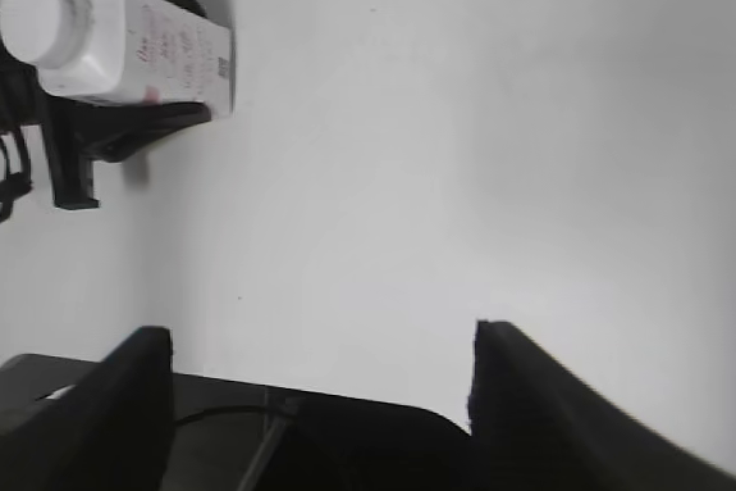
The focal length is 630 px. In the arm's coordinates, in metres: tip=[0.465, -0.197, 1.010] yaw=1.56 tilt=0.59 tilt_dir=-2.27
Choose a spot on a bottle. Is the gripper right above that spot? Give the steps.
Bottle: at (123, 45)
Going straight down, the gripper lands at: (517, 258)
Gap right in the picture: about -0.170 m
Gap up in the picture: about 0.105 m
Picture right, in the arm's axes = (cos(yaw), sin(yaw)) = (cos(1.56), sin(1.56)) = (0.011, 1.000)
Picture up, in the arm's axes = (-sin(yaw), cos(yaw)) = (-1.000, 0.011)
Move = gap right * picture right + gap up * picture up = -0.170 * (0.011, 1.000) + 0.105 * (-1.000, 0.011) = (-0.107, -0.169) m
Goal = tip + move = (0.465, -0.197) + (-0.107, -0.169) = (0.358, -0.366) m
Length of the move = sqrt((-0.107)^2 + (-0.169)^2) = 0.200 m
Lined up (within 0.02 m)? 0.200 >= 0.02, so no
